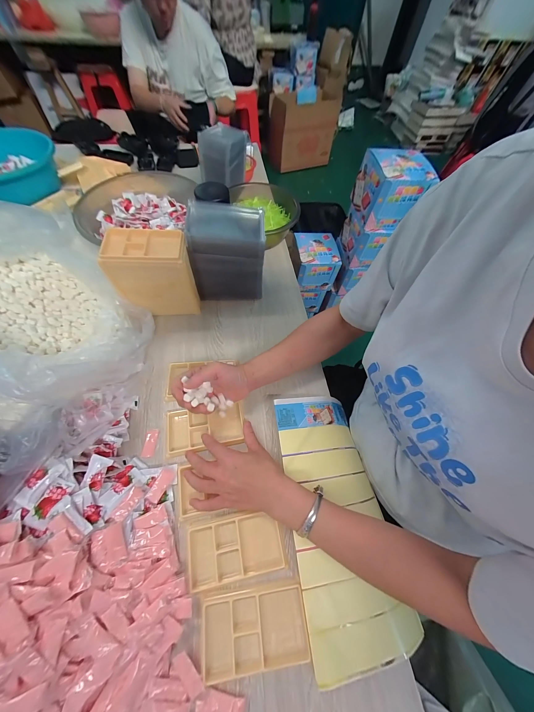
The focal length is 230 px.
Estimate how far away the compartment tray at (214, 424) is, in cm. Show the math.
Endpoints: (166, 434), (242, 426)
Real size ≈ 13.4 cm
Apparent size = √((242 - 166)² + (434 - 426)²) = 76 px
Depth = focal length · real size / apparent size = 230 · 13.4 / 76 = 40.6 cm
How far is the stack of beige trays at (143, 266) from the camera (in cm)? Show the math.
Endpoints: (100, 267), (191, 268)
Real size ≈ 17.9 cm
Apparent size = √((191 - 100)² + (268 - 267)²) = 91 px
Depth = focal length · real size / apparent size = 230 · 17.9 / 91 = 45.2 cm
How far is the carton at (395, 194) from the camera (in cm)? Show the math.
Endpoints: (354, 182), (438, 182)
Real size ≈ 24.0 cm
Apparent size = 438 - 354 = 84 px
Depth = focal length · real size / apparent size = 230 · 24.0 / 84 = 65.7 cm
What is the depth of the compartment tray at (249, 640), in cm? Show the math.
Endpoints: (200, 645), (307, 629)
Real size ≈ 13.2 cm
Apparent size = √((307 - 200)² + (645 - 629)²) = 108 px
Depth = focal length · real size / apparent size = 230 · 13.2 / 108 = 28.1 cm
